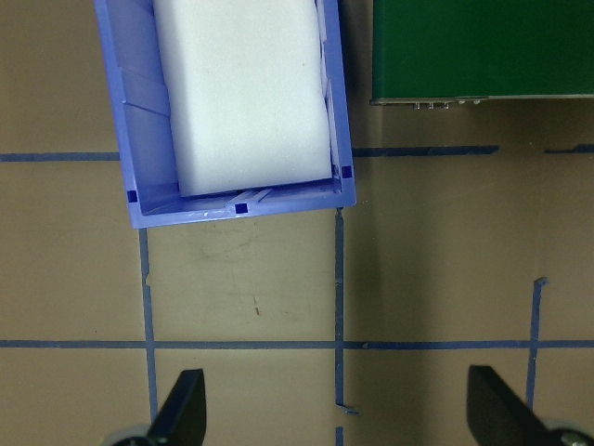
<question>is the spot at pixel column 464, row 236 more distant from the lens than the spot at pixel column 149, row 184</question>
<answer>Yes</answer>
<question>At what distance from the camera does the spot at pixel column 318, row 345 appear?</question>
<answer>About 538mm</answer>
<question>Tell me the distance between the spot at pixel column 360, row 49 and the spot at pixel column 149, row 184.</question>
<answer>About 273mm</answer>
